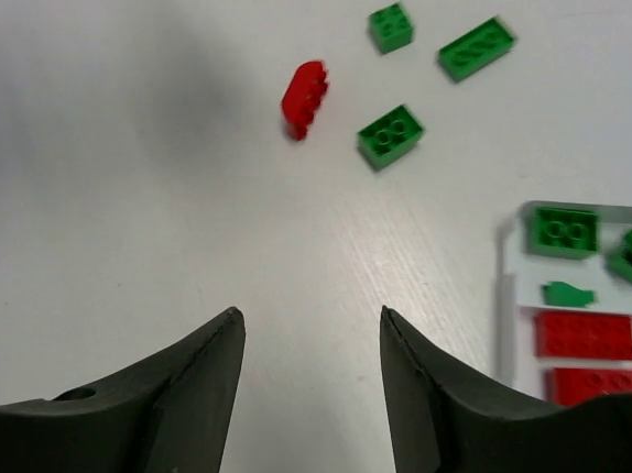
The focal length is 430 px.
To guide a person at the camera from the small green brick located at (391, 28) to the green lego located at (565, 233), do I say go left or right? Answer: right
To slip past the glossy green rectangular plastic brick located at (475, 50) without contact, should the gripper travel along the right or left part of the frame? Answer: left
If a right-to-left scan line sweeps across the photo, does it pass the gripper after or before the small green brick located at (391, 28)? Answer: after
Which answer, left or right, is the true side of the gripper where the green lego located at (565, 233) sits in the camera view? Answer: right
